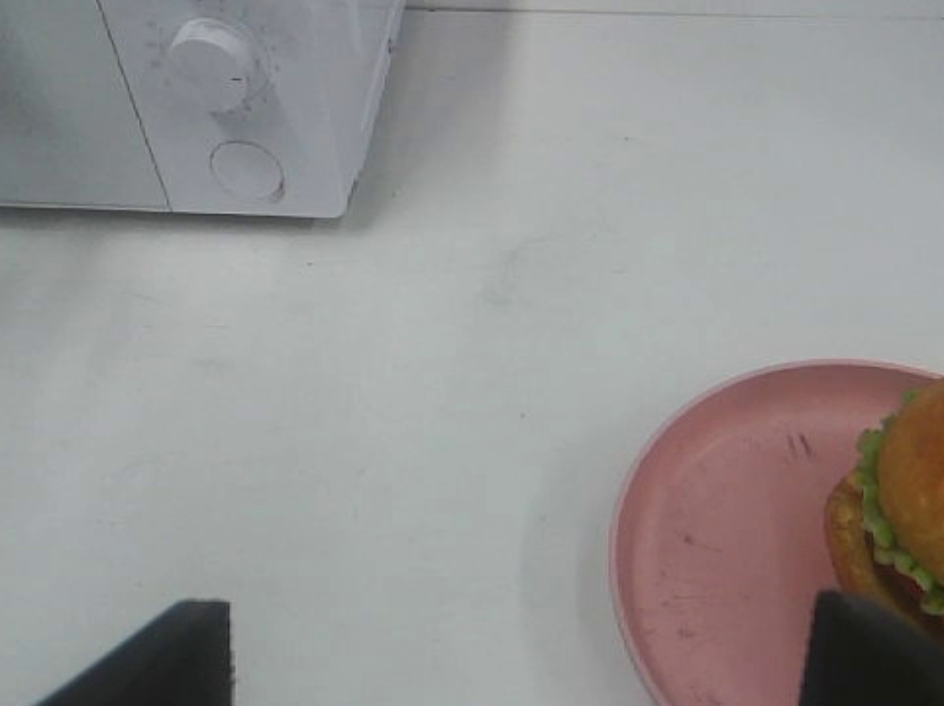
Compare the pink plate with the white table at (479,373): which one is closer to the camera?
the pink plate
Teleop here, how wide is the round button so I can set the jaws?
about 0.035 m
I'd like to know the distance between the round button at (244,171) and the microwave at (144,87).
about 0.059 m
Report the depth value at the microwave.
about 0.459 m
